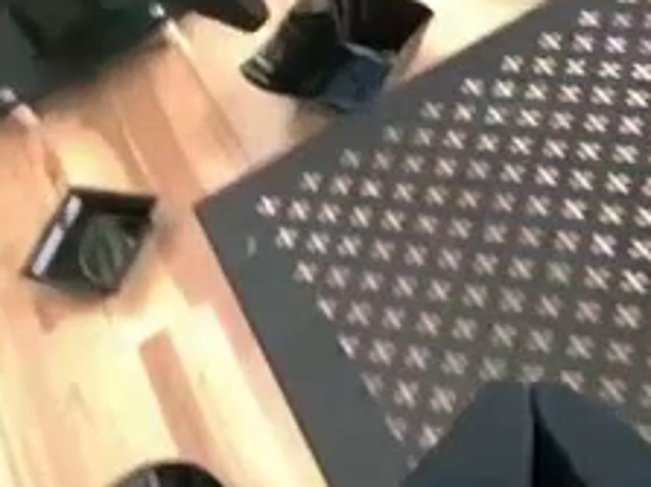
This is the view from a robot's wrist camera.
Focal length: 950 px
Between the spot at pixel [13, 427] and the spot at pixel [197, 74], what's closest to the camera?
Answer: the spot at pixel [13, 427]
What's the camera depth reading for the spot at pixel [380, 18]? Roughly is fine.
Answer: 0.55 meters
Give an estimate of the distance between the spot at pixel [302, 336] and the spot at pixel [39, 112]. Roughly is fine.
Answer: 0.40 meters
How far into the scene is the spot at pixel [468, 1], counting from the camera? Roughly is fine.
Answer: 0.57 meters
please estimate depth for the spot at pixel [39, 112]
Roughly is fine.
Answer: 0.63 meters
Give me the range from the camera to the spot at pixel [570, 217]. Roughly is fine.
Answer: 0.29 meters
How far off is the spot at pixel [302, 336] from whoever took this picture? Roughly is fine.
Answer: 0.29 meters
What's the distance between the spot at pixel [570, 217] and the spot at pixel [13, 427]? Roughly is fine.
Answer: 0.34 meters
